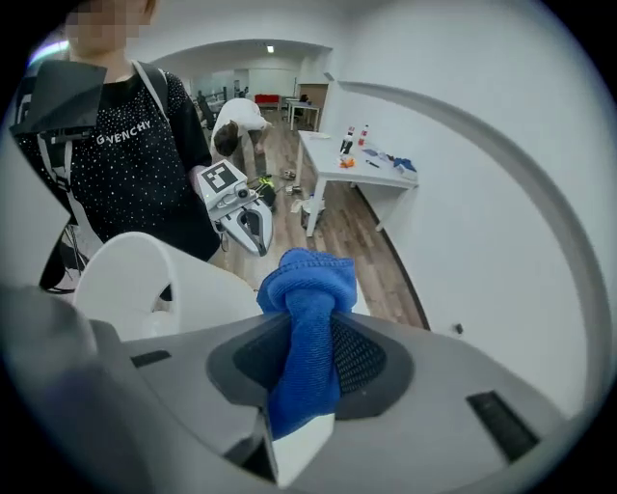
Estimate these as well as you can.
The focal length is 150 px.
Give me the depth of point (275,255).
approx. 139.2 centimeters

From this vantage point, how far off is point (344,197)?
approx. 211.1 centimeters

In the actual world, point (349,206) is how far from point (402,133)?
approx. 112.9 centimeters

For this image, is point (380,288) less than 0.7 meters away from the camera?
no

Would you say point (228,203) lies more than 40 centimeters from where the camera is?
no

